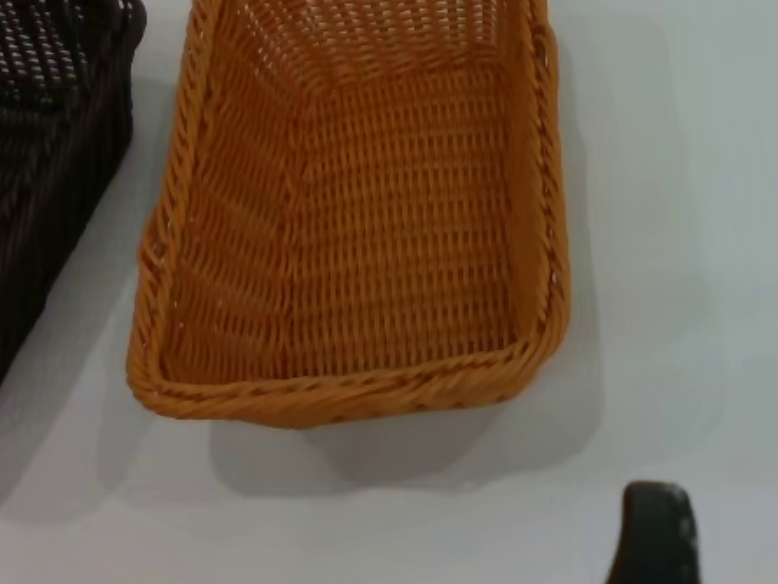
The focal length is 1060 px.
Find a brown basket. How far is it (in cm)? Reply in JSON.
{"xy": [350, 170], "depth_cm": 57.7}
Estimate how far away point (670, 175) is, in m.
0.562
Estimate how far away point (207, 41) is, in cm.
53.6
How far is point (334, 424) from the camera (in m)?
0.508
